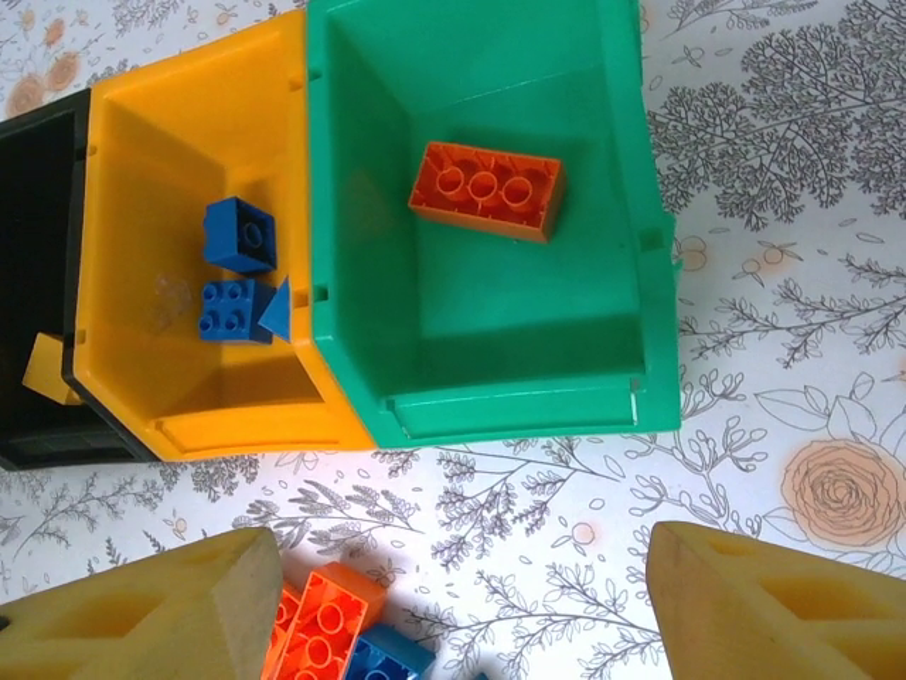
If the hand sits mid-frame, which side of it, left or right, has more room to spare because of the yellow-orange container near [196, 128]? right
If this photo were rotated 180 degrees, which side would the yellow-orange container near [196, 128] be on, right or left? right
